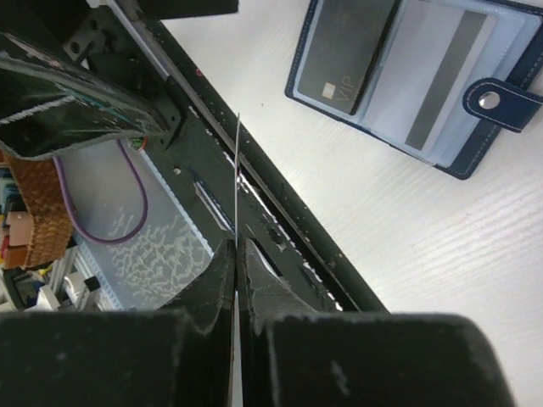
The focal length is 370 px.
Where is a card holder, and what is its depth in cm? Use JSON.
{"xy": [460, 55], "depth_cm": 22.0}
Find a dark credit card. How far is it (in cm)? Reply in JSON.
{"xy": [353, 27], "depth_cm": 26.0}
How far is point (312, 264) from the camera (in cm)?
36.4
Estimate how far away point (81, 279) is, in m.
0.810
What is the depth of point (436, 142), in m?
0.242
